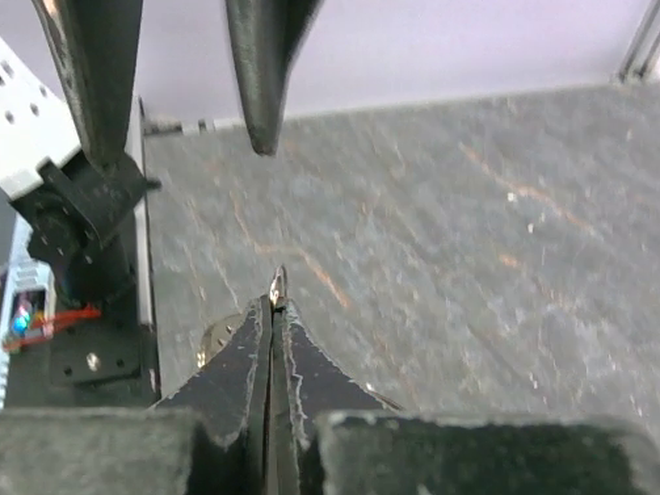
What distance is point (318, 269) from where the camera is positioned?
20.86 inches

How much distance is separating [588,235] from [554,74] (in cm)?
37.1

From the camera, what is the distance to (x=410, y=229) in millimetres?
576

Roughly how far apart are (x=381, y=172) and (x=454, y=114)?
15.7 cm

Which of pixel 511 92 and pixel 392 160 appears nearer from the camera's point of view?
pixel 392 160

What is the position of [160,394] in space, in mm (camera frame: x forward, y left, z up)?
(429, 132, -114)

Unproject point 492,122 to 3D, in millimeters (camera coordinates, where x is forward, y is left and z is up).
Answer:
(718, -198, 153)

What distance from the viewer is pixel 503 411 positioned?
0.44 m

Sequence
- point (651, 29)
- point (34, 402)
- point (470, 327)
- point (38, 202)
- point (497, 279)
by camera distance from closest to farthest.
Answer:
1. point (38, 202)
2. point (34, 402)
3. point (470, 327)
4. point (497, 279)
5. point (651, 29)

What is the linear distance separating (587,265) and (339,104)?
15.71 inches

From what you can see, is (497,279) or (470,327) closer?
(470,327)

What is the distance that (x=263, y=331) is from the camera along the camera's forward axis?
11.6 centimetres

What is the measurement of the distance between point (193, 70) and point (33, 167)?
382 millimetres

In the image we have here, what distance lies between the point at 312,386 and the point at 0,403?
0.41 m

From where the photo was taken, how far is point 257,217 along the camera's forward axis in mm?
573

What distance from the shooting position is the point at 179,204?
57.7cm

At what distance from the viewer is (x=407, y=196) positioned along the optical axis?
0.61 metres

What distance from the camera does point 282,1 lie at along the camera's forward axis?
0.15 m

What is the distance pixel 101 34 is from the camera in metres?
0.15

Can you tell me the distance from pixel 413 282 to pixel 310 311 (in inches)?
3.99

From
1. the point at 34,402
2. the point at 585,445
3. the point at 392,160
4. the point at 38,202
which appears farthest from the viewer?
the point at 392,160

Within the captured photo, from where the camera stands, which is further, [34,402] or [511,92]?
[511,92]

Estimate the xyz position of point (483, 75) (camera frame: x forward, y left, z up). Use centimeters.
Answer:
(82.9, -21.7, 24.5)
